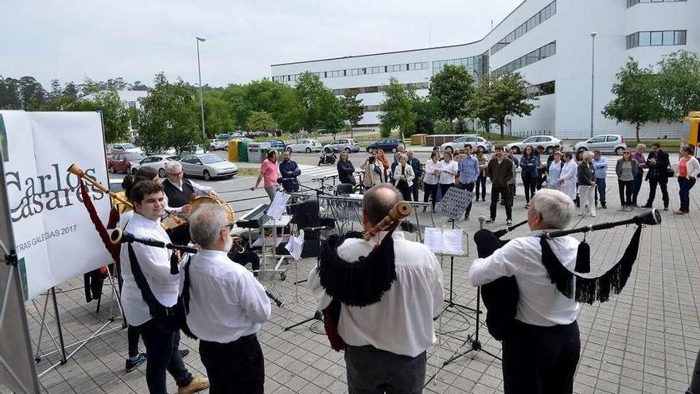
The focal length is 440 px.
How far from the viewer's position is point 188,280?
8.95ft

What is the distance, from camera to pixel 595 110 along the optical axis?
1545 inches

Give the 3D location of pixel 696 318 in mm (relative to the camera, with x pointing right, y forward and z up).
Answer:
(4228, 5312, -1485)

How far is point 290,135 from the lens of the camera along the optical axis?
64875 mm

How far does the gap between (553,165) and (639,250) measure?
14.4 feet

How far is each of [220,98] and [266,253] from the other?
76081 millimetres

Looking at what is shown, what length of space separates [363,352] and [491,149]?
35.7 meters

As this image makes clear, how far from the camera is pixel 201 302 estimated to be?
8.95 ft

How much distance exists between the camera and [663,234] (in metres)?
9.15

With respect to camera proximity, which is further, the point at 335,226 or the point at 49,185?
the point at 335,226

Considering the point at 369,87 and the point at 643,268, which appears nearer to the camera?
the point at 643,268

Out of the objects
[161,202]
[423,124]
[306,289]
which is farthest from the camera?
[423,124]

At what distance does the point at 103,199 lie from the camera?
479 centimetres

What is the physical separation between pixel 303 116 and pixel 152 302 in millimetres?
53671

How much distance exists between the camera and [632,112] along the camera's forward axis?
33219 millimetres

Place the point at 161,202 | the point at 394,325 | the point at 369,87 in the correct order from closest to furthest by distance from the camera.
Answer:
the point at 394,325
the point at 161,202
the point at 369,87

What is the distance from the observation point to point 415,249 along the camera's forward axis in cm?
229

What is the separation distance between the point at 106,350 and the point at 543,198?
4.80 metres

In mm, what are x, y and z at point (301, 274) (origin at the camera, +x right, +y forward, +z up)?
(-817, 7273, -1289)

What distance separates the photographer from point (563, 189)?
11297 mm

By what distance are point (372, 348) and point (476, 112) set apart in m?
43.9

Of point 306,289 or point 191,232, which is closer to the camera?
point 191,232

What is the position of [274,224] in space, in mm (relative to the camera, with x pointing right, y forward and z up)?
(-1178, 6820, -436)
